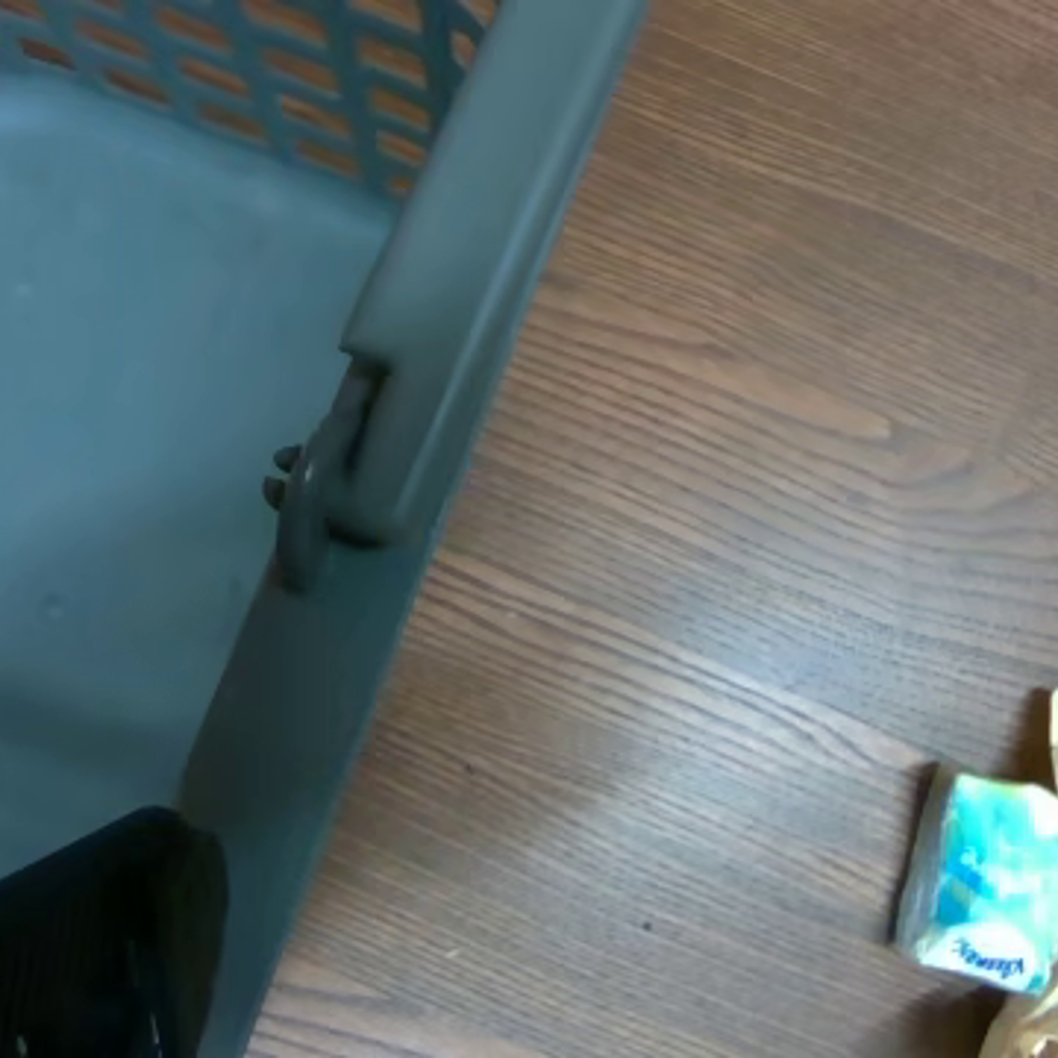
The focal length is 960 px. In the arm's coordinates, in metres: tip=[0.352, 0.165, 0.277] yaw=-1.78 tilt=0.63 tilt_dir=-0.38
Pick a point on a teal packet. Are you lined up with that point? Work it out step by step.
Teal packet: at (988, 894)
Going straight down, the gripper lands at: (566, 731)
Gap right in the picture ≈ 0.155 m
Gap up in the picture ≈ -0.057 m
Picture right, in the arm's axes = (cos(yaw), sin(yaw)) = (cos(-1.78), sin(-1.78)) = (-0.208, -0.978)
Picture up, in the arm's axes = (-sin(yaw), cos(yaw)) = (0.978, -0.208)
Move = gap right × picture right + gap up × picture up = 0.155 × (-0.208, -0.978) + (-0.057) × (0.978, -0.208) = (-0.088, -0.140) m
New position = tip + move = (0.352, 0.165) + (-0.088, -0.140) = (0.264, 0.025) m
Distance to move = √((-0.088)² + (-0.140)²) = 0.165 m
Lined up (within 0.02 m)? 0.165 ≥ 0.02, so no
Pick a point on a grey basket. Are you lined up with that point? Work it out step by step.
Grey basket: at (80, 204)
Going straight down, the gripper lands at: (566, 731)
Gap right in the picture ≈ -0.184 m
Gap up in the picture ≈ 0.190 m
Picture right, in the arm's axes = (cos(yaw), sin(yaw)) = (cos(-1.78), sin(-1.78)) = (-0.208, -0.978)
Picture up, in the arm's axes = (-sin(yaw), cos(yaw)) = (0.978, -0.208)
Move = gap right × picture right + gap up × picture up = -0.184 × (-0.208, -0.978) + 0.190 × (0.978, -0.208) = (0.224, 0.140) m
New position = tip + move = (0.352, 0.165) + (0.224, 0.140) = (0.576, 0.305) m
Distance to move = √(0.224² + 0.140²) = 0.264 m
Lined up (within 0.02 m)? 0.264 ≥ 0.02, so no
